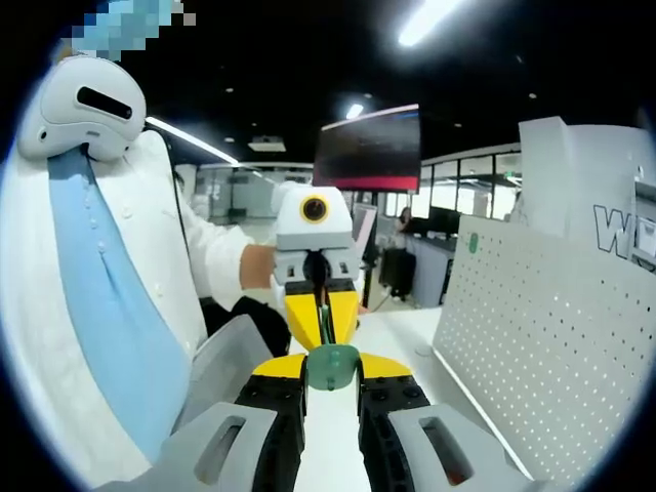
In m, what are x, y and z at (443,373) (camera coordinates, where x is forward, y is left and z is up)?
(0.420, -0.271, -0.292)

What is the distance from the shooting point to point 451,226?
2.67m

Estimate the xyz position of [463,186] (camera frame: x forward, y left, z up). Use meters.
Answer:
(3.782, -2.759, 1.415)

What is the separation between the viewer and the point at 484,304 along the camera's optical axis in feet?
1.15

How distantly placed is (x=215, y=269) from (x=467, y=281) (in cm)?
49.1

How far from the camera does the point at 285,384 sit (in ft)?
0.24

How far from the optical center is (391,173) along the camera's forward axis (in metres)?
0.74

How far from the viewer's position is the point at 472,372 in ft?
1.13

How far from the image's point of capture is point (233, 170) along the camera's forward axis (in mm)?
4942

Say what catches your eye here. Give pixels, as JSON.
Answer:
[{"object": "white perforated mounting plate", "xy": [554, 349]}, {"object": "white coat", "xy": [39, 313]}]

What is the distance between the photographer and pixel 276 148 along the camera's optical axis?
4515 millimetres

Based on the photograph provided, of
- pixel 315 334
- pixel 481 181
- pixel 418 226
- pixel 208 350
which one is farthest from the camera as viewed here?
pixel 481 181

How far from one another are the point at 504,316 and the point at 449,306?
18.2 centimetres

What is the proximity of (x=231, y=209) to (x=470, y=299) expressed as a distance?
5.63 metres

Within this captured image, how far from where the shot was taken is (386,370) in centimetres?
8.6

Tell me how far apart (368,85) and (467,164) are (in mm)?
2865

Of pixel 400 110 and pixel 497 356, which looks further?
pixel 400 110

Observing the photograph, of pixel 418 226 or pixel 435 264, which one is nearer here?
pixel 435 264
